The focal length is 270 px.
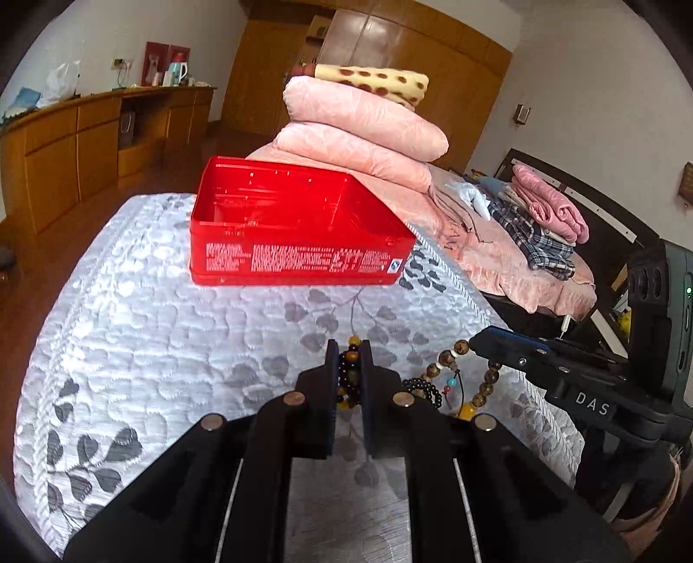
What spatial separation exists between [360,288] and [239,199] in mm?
257

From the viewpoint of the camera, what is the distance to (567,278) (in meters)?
0.936

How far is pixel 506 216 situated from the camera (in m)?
1.125

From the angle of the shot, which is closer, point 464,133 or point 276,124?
point 464,133

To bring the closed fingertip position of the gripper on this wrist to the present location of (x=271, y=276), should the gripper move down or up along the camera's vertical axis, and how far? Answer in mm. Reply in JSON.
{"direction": "up", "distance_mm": 43}

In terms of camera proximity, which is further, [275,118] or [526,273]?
[275,118]

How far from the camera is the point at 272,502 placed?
4.1cm

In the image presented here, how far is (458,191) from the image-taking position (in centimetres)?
110.2

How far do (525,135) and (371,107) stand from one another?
2.404 m

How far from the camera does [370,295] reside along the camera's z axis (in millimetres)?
308

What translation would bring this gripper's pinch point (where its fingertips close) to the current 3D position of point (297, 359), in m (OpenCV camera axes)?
(-0.042, 0.026, 0.080)

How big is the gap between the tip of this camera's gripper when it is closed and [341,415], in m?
0.081

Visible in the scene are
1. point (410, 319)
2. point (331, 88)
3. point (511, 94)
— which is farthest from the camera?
point (511, 94)

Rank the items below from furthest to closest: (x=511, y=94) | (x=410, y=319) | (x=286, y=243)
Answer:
(x=511, y=94), (x=410, y=319), (x=286, y=243)

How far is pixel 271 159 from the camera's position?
0.786 m

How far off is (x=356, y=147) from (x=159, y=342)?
92.2 cm

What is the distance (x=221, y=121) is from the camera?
3.143 m

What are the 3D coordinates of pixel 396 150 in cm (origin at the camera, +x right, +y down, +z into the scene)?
(18.3, -51.7, 92.9)

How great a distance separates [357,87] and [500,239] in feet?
2.713

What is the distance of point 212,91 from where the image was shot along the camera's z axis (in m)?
1.929

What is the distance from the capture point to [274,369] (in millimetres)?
196

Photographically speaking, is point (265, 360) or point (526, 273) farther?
point (526, 273)

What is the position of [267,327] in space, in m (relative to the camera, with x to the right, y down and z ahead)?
(-0.072, 0.038, 0.225)

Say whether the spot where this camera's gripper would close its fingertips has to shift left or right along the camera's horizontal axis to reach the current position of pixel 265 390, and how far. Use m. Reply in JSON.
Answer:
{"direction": "left", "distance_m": 0.061}

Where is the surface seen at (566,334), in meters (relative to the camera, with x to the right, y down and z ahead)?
(1.168, 0.268, 1.059)

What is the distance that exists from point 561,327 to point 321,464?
1.477m

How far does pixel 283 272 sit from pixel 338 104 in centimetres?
81.3
